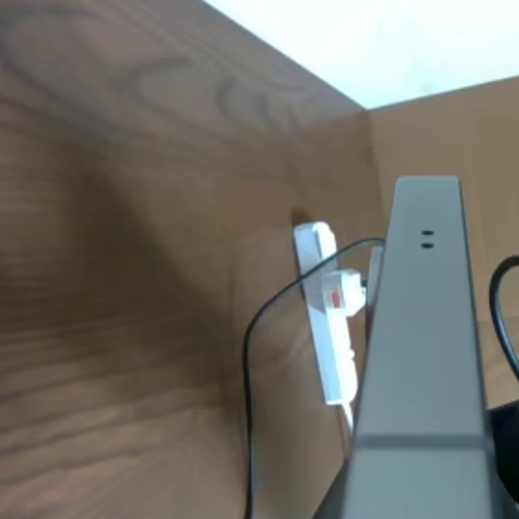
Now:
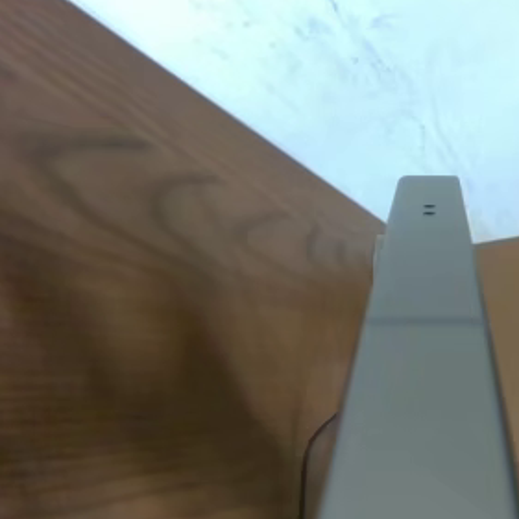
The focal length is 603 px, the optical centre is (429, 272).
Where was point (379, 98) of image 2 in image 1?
out of view
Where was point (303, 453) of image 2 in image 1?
[245, 330]
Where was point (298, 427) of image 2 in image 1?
[235, 300]
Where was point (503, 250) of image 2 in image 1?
[451, 102]
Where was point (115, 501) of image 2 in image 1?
[10, 398]
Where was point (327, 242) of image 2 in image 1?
[251, 97]
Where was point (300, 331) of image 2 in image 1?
[226, 198]
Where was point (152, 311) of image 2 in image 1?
[26, 177]
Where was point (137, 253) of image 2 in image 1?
out of view
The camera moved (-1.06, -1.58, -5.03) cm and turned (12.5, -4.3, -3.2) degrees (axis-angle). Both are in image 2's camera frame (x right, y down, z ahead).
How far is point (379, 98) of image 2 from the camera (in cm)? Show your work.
In image 1: out of view, so can't triangulate
Depth by eye ≈ 53.7 cm
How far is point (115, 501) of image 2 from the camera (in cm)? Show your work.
In image 1: (10, 398)
Lens distortion: too large to triangulate
Depth by eye ≈ 33.7 cm
